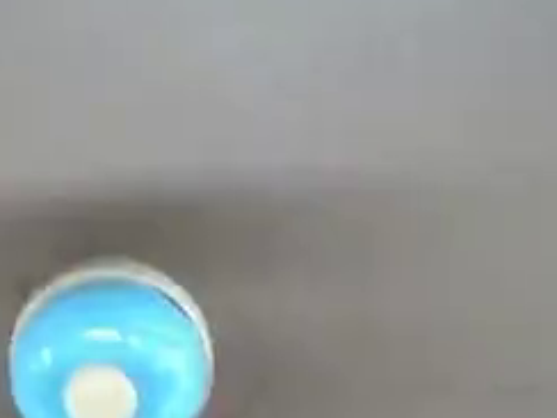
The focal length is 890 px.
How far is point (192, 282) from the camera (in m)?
0.281
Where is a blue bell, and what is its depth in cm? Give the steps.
Position in the image: (110, 396)
Endpoints: (10, 365), (211, 365)
Span in the image = 211 - 10 = 201 px
Actual span ~ 6.0 cm
Distance from the camera = focal length * actual span / span in the image = 890 * 6.0 / 201 = 26.6 cm
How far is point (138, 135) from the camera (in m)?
0.270
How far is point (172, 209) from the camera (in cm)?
27.5
